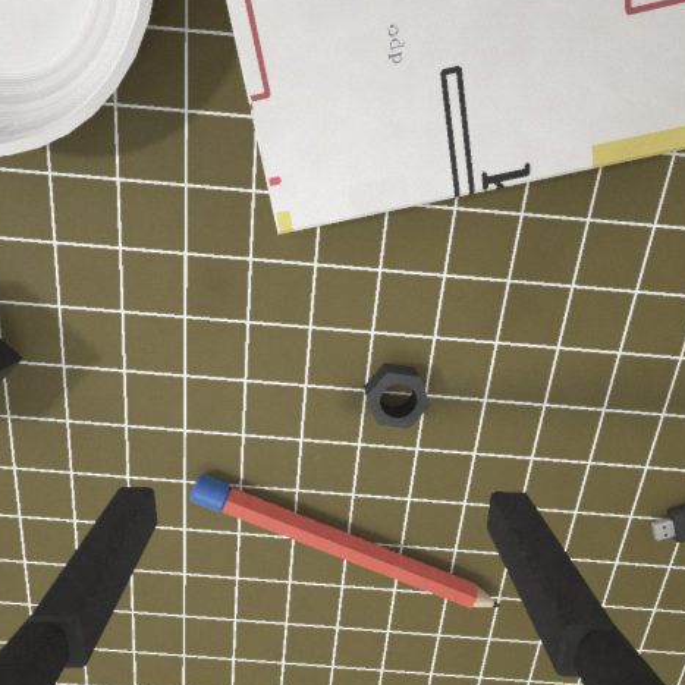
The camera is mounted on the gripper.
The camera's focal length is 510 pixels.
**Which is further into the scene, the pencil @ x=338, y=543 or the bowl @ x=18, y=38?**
the pencil

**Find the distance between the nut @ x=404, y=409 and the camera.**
17.9 cm

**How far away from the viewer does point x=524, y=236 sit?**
16.9 cm

